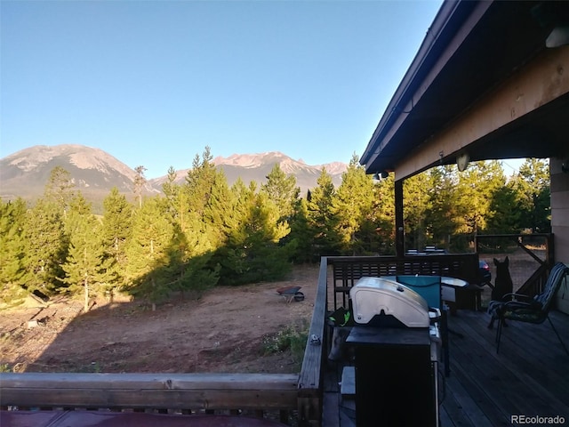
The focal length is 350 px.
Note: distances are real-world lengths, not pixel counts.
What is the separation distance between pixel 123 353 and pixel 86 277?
6.98 m

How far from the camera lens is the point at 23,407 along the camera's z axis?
4.65 ft

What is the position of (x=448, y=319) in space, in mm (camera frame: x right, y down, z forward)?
(2069, 1340, 4453)

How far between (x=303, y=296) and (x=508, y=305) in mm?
9896

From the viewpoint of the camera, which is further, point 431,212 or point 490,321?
point 431,212

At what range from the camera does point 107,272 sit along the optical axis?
1466cm

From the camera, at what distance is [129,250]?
14.1 meters

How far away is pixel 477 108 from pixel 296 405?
2.39 m

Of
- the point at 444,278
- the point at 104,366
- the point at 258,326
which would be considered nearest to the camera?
the point at 444,278

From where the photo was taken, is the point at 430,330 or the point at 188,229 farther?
the point at 188,229

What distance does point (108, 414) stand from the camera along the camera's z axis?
4.16 feet

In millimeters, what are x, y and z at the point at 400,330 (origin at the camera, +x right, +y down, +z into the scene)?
(586, 591, 1783)

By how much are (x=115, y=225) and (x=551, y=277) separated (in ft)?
57.8

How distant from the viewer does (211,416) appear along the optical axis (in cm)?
122

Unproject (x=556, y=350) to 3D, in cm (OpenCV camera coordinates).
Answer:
(256, 129, 332)

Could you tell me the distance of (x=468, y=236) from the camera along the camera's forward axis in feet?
56.6

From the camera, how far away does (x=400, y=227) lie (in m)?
5.76

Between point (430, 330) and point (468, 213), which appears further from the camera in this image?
point (468, 213)

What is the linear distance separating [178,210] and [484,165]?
15502mm

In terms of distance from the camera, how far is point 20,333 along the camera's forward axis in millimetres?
11398

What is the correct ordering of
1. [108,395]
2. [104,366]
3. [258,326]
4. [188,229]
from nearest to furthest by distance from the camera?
[108,395] < [104,366] < [258,326] < [188,229]

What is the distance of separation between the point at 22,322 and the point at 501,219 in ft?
67.4

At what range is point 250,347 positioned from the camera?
26.0 ft
